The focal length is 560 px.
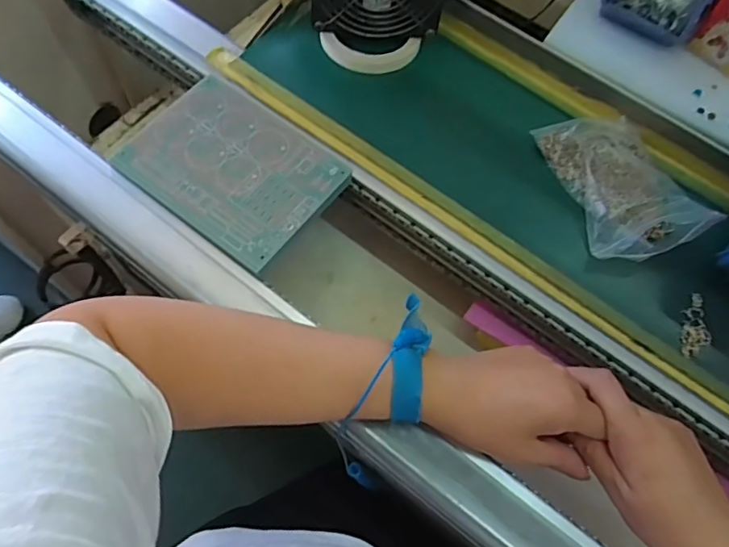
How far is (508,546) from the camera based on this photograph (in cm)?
37.6

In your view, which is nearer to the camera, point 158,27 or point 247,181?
point 247,181

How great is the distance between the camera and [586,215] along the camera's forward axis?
0.48 metres

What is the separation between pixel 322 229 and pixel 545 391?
0.981 ft

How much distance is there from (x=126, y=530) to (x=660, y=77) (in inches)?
26.73

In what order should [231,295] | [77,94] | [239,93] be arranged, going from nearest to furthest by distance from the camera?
[231,295], [239,93], [77,94]

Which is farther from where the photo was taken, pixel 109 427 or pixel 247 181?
pixel 247 181

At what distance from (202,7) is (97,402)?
2.606 ft

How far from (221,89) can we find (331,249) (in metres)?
0.18

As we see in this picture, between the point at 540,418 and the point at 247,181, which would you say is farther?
the point at 247,181

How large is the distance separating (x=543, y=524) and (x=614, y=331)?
157 mm

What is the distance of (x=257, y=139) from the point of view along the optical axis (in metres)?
0.49

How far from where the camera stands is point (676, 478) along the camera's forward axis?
35.1cm

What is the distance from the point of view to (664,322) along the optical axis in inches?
17.83

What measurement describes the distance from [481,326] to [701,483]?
210 mm

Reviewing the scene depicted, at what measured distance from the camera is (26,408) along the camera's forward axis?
0.25m

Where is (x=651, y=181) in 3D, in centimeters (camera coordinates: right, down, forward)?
(25.4, -8.2, 50.0)

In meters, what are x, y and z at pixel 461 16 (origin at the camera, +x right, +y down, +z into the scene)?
(0.098, -0.258, 0.567)

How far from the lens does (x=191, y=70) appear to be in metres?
0.55

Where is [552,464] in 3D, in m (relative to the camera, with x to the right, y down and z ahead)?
(0.129, 0.130, 0.386)

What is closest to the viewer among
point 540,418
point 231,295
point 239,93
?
point 540,418

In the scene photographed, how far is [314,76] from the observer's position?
23.08 inches

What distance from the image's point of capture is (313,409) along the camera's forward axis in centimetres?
36.6
